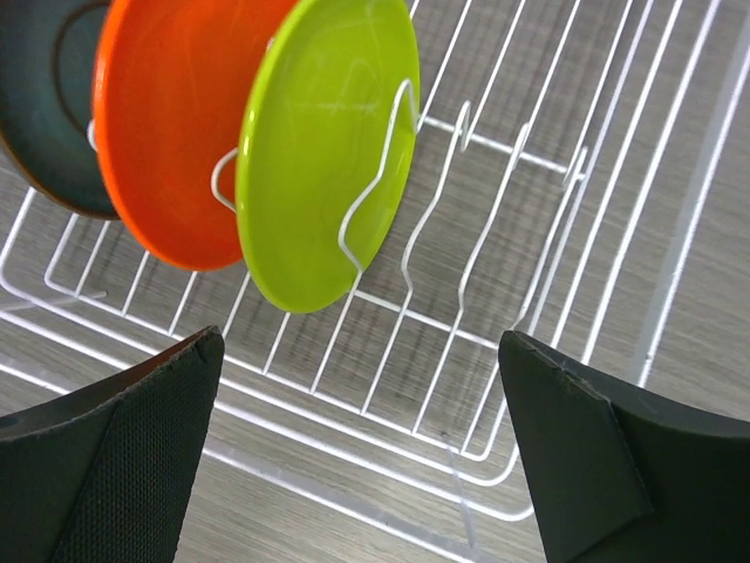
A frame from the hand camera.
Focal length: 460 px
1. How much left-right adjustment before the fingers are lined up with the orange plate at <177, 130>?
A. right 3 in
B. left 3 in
B.
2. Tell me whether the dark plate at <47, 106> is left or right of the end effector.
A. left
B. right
A.
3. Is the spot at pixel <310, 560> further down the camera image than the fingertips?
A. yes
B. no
A.
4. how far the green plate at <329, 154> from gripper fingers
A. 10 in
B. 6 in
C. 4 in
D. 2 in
C.
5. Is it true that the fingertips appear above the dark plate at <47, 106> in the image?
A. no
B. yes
A.
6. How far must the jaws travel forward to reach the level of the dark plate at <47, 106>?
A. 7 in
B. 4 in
B.
